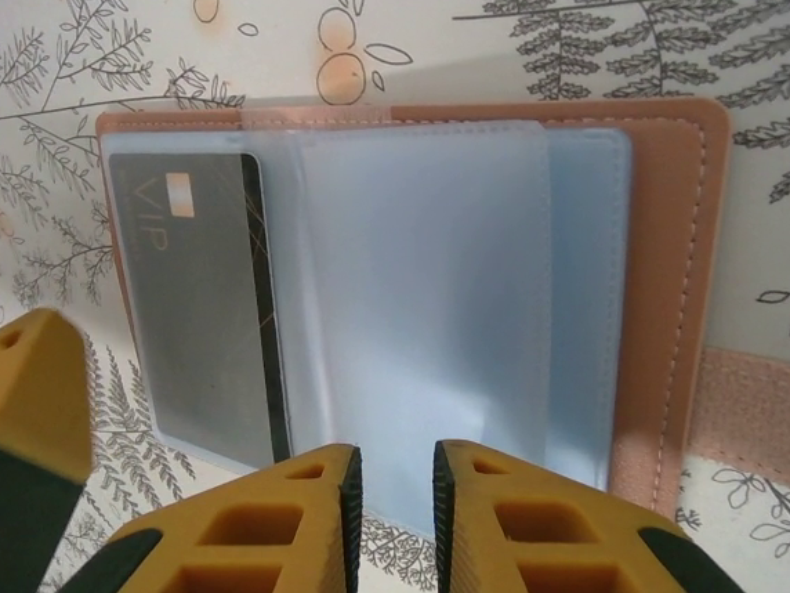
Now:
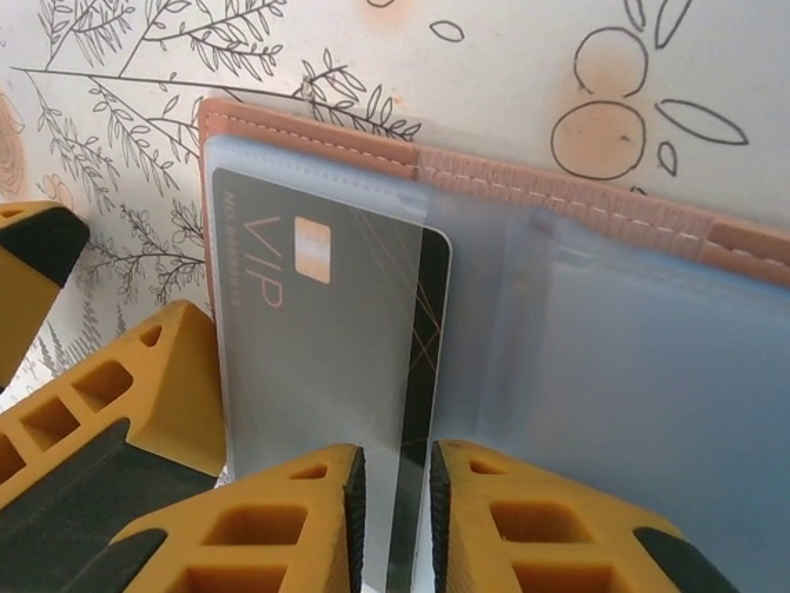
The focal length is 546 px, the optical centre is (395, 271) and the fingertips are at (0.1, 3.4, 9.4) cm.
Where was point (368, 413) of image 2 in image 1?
[234, 309]
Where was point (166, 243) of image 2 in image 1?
[90, 240]
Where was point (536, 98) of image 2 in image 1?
[304, 61]
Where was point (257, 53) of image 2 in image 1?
[137, 70]
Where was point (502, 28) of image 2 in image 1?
[277, 21]
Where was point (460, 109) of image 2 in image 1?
[265, 79]
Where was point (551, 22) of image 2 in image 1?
[302, 12]
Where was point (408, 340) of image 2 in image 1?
[247, 240]
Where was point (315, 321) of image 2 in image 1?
[195, 252]
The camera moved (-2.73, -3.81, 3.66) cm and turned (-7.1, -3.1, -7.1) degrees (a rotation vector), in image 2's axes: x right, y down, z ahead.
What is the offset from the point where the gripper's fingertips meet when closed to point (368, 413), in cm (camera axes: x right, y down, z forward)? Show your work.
Same point in image 1: (234, 309)
Lens distortion: small
With the camera's turn undone = (234, 309) rotated by (7.1, 3.1, 7.1) degrees = (266, 223)
Disparity in y = 223 − 413 = -190 px
Pixels from centre = 223 − 271 = -48 px
Depth = (focal length × move down − pixels from centre × move ahead) / disparity = (546 × (-3.81) − (-48) × 3.66) / (-190) = (-2080.26 − (-175.68)) / (-190) = -1904.58 / (-190) = 10.0 cm
Right of the camera = (x − centre x) × depth / focal length = (368 − 395) × 10.0 / 546 = -0.5 cm
Down from the camera = (y − centre y) × depth / focal length = (413 − 271) × 10.0 / 546 = 2.6 cm
Offset = (right, down, depth) − fingertips = (-0.5, 2.6, 10.0) − (0.1, 3.4, 9.4) = (-0.6, -0.8, 0.6) cm
Between the fingers? maybe
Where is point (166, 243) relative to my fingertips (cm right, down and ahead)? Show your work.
Same point in image 1: (90, 240)
Lens distortion: small
With the camera's turn undone = (90, 240) rotated by (7.1, 3.1, 7.1) degrees = (133, 138)
Disparity in y = 138 − 243 = -105 px
Pixels from centre = 138 − 271 = -133 px
Depth = (focal length × move down − pixels from centre × move ahead) / disparity = (546 × (-3.81) − (-133) × 3.66) / (-105) = (-2080.26 − (-486.78)) / (-105) = -1593.48 / (-105) = 15.2 cm
Right of the camera = (x − centre x) × depth / focal length = (166 − 395) × 15.2 / 546 = -6.4 cm
Down from the camera = (y − centre y) × depth / focal length = (243 − 271) × 15.2 / 546 = -0.8 cm
Offset = (right, down, depth) − fingertips = (-6.4, -0.8, 15.2) − (0.1, 3.4, 9.4) = (-6.5, -4.2, 5.8) cm
Between the fingers? no
